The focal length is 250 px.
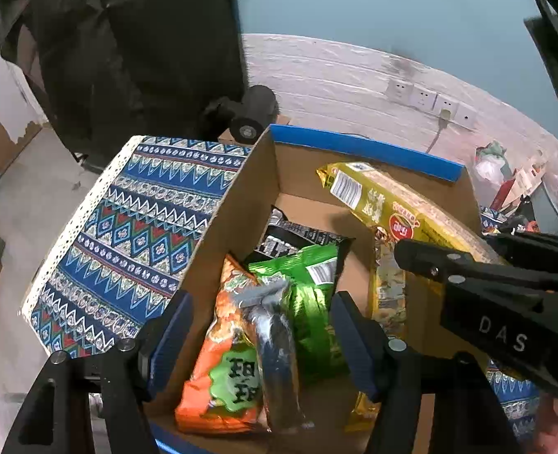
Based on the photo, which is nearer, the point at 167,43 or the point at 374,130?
the point at 167,43

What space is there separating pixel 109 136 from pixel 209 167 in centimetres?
40.8

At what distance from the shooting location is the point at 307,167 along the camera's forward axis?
29.5 centimetres

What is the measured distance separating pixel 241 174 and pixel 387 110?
0.757 metres

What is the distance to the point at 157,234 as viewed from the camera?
0.328 meters

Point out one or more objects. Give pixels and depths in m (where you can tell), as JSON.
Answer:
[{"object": "black-and-white packet", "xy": [291, 239], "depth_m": 0.253}, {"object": "green snack bag", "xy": [312, 301], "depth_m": 0.196}, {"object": "open cardboard box", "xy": [366, 150], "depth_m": 0.246}, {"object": "silver foil packet", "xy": [275, 346]}, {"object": "orange snack bag", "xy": [229, 363], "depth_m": 0.180}]

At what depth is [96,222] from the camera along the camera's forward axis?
0.323 m

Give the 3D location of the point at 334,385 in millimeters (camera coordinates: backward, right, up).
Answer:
(-210, 57, -155)

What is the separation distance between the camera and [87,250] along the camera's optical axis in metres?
0.300

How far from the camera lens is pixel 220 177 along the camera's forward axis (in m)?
0.368

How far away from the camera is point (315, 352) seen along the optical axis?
0.603 ft

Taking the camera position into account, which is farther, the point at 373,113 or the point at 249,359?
the point at 373,113

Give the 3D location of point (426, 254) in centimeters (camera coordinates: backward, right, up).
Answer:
(-11.3, 7.5, -1.4)

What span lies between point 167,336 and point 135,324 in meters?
0.227

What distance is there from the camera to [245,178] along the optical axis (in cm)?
23.5

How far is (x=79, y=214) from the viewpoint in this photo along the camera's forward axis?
1.072 feet

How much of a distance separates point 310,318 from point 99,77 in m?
0.598

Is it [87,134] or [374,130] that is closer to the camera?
[87,134]
